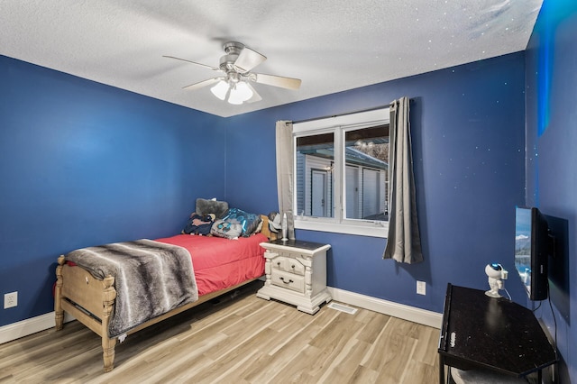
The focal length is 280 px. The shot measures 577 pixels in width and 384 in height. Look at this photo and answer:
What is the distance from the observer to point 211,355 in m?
2.20

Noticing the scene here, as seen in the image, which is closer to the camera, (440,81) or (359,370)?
(359,370)

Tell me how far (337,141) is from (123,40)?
7.51ft

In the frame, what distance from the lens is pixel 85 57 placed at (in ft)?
7.98

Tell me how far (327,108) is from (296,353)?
2621mm

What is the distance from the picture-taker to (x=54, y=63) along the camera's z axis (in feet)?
8.36

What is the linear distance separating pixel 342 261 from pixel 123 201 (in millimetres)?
2631

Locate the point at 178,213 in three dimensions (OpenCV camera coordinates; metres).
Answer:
(-1.51, 0.29, 3.77)

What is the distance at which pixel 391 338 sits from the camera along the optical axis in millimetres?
2438

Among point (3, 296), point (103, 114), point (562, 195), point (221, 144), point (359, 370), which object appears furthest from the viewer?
point (221, 144)

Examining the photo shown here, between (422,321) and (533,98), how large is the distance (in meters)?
2.10

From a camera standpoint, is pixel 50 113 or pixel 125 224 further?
pixel 125 224

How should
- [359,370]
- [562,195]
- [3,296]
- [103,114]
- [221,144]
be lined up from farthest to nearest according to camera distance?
[221,144], [103,114], [3,296], [359,370], [562,195]

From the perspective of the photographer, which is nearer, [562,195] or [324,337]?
[562,195]

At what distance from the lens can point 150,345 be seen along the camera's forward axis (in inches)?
92.2

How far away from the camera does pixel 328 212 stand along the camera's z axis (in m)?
3.54

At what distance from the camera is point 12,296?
96.0 inches

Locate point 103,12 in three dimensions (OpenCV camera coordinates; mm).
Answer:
(-1225, -1189, 1822)

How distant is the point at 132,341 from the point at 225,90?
92.2 inches

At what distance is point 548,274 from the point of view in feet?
4.58

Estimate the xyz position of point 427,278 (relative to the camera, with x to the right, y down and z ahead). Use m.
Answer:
(1.36, 0.85, 2.68)

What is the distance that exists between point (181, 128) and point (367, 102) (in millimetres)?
2478

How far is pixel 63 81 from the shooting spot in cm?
274
